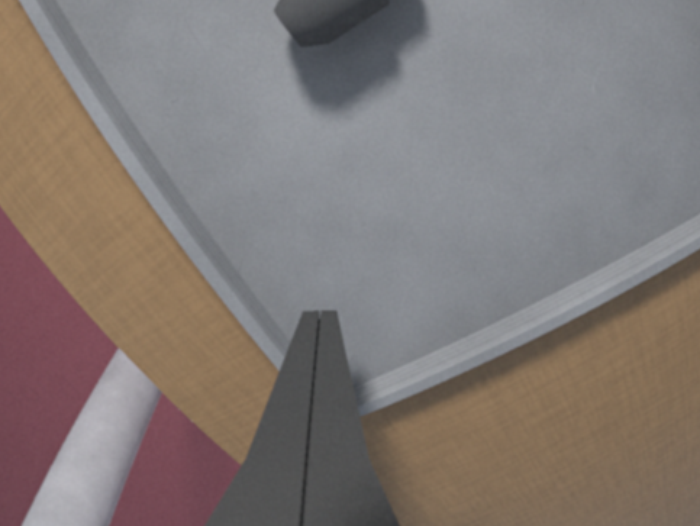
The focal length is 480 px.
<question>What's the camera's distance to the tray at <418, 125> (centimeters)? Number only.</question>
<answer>14.5</answer>
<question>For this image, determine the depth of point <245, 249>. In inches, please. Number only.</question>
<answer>6.4</answer>
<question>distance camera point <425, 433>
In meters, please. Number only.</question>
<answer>0.210</answer>
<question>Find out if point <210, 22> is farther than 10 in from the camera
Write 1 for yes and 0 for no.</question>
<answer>0</answer>
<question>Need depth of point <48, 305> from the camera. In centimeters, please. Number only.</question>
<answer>125.6</answer>
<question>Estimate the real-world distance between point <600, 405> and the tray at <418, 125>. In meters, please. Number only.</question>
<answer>0.166</answer>
